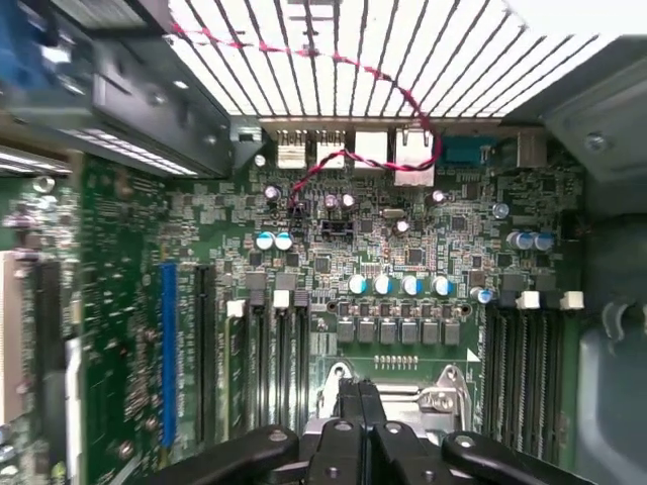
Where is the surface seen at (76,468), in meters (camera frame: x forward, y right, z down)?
(0.134, -0.083, 0.074)

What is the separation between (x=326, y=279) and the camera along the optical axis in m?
0.200

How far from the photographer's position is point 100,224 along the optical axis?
0.139 meters

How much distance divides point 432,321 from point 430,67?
0.123 metres

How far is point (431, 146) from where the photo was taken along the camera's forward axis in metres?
0.165

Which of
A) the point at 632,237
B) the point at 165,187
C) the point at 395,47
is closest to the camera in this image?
the point at 395,47

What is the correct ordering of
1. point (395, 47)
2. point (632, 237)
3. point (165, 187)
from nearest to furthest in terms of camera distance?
point (395, 47)
point (632, 237)
point (165, 187)

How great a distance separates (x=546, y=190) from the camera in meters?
0.195

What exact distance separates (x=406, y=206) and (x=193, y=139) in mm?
103

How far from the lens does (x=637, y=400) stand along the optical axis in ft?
0.553

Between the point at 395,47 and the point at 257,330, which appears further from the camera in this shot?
the point at 257,330

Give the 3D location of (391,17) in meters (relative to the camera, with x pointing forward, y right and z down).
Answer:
(0.087, 0.015, -0.051)

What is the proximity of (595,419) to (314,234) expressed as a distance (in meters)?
0.163

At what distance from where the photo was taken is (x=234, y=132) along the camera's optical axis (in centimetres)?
17.2

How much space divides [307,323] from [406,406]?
0.063m

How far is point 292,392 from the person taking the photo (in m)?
0.200

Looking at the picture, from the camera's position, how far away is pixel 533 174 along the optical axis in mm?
195

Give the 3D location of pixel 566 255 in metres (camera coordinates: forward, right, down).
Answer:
(0.197, 0.121, 0.002)

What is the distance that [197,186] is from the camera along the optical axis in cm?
20.0

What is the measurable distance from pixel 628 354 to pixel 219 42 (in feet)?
0.658

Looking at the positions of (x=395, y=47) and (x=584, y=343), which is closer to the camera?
(x=395, y=47)

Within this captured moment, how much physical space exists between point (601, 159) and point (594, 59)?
0.137 ft

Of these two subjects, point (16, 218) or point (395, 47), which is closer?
point (395, 47)
